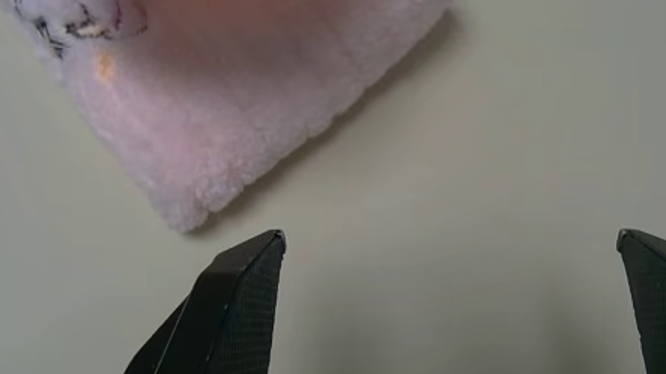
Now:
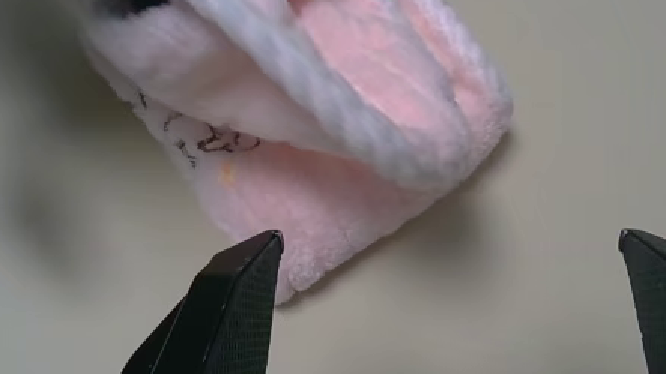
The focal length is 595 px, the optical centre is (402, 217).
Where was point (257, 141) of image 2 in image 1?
[144, 26]
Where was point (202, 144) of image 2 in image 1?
[72, 28]
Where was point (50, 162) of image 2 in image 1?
out of view
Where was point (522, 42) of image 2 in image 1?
out of view
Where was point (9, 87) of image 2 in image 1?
out of view
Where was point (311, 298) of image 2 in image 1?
[230, 219]
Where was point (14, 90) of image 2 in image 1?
out of view
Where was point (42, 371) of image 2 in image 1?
out of view
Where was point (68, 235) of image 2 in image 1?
out of view
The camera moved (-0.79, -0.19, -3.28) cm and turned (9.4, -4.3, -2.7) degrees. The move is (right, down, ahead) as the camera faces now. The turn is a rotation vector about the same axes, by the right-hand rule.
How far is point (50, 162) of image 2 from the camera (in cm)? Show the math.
Same point in image 1: out of view, so can't triangulate
Estimated depth ≈ 23.8 cm
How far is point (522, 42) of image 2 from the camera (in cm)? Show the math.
Same point in image 1: out of view, so can't triangulate
Estimated depth ≈ 28.4 cm
